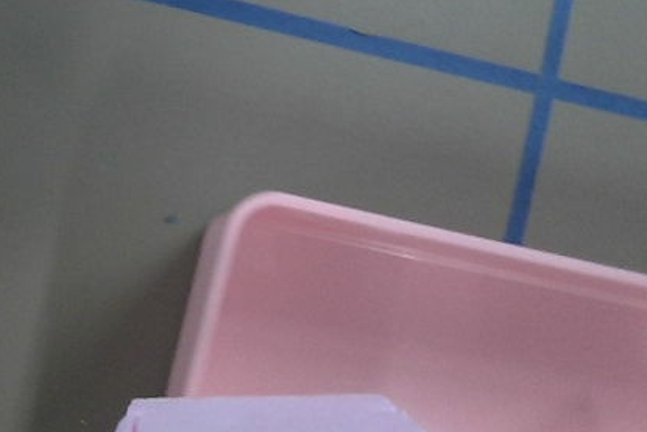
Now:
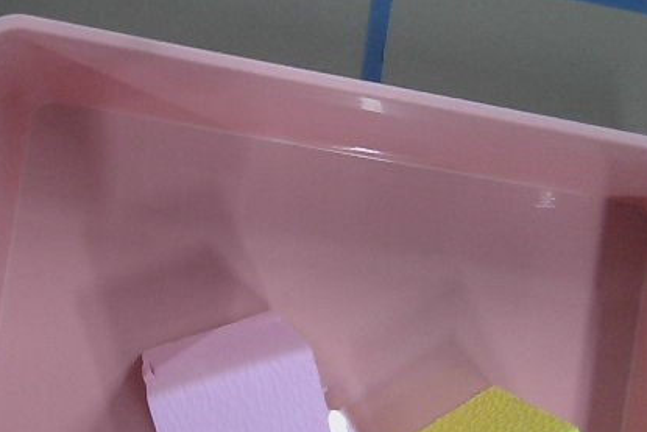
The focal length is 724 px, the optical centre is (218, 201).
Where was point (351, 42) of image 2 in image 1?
[505, 174]
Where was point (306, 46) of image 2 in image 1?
[464, 172]
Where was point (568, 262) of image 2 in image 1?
out of view
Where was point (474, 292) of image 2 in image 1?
[601, 410]
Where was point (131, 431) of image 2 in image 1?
out of view
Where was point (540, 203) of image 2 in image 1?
out of view
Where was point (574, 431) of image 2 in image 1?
out of view
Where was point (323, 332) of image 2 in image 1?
out of view
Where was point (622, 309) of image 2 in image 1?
out of view
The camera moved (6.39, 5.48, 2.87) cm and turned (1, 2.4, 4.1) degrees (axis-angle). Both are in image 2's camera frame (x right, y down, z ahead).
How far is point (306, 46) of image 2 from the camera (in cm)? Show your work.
Match in image 1: (464, 172)
Lens distortion: small
Corrected for the turn = (464, 172) rotated by (-1, -2.4, -4.1) degrees = (428, 169)
Shift in y = 169 - 46 = 123 px
Pixels from centre = 169 - 201 = -32 px
Depth = (focal length · move down - pixels from centre · move ahead) / shift = (724 · 5.48 - (-32) · 2.87) / 123 = (3967.52 - (-91.84)) / 123 = 4059.36 / 123 = 33.0 cm
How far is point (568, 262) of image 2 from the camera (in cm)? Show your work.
Match in image 1: out of view, so can't triangulate
Depth by eye ≈ 34.7 cm
